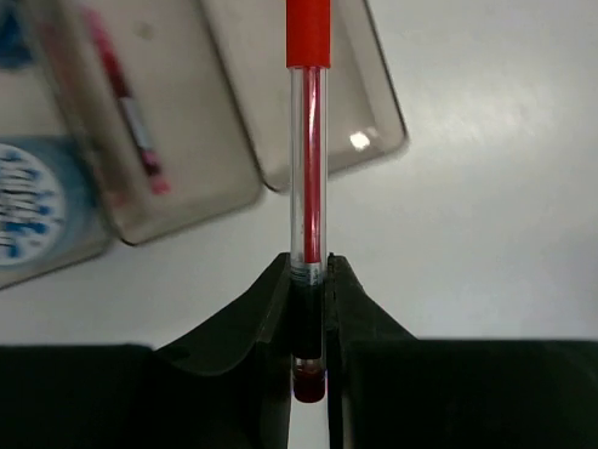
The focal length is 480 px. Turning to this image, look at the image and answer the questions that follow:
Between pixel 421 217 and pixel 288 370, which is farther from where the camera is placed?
pixel 421 217

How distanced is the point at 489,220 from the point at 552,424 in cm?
30.5

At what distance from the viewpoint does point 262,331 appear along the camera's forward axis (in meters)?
0.086

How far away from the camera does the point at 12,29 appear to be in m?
0.243

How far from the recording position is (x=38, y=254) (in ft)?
0.771

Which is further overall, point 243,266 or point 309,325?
point 243,266

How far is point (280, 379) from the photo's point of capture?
0.088 m

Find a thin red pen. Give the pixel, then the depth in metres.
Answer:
(311, 95), 0.109 metres

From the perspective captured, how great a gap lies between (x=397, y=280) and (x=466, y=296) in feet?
0.167

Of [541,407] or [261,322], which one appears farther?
[261,322]

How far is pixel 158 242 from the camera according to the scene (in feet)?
1.009

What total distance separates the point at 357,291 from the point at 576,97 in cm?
27.6

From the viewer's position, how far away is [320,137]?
111 mm

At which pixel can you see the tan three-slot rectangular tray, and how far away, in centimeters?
[357,95], 29.5 centimeters

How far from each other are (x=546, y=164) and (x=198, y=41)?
238mm

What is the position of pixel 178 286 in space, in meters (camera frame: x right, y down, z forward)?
(-0.077, 0.040, 0.313)

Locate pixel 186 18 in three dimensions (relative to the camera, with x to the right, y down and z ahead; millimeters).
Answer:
(-67, -122, 282)

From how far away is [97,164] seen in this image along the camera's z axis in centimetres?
29.4

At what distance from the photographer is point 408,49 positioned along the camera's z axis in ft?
0.953
